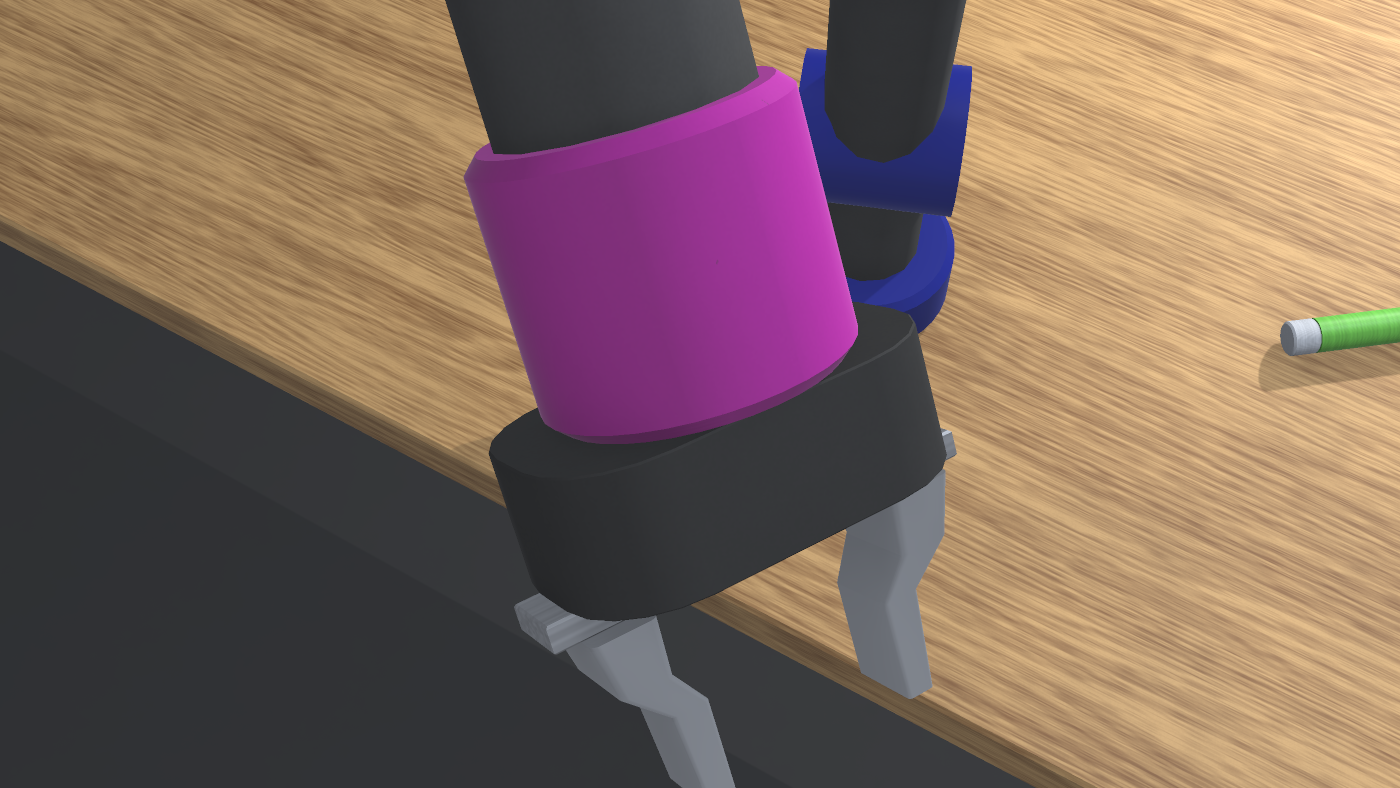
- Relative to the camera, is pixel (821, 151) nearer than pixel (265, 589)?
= Yep.
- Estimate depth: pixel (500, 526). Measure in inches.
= 69.0
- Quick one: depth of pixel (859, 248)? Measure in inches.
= 28.5
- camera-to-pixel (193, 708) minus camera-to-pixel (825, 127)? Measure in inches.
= 38.7
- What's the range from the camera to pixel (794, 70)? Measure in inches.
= 33.9
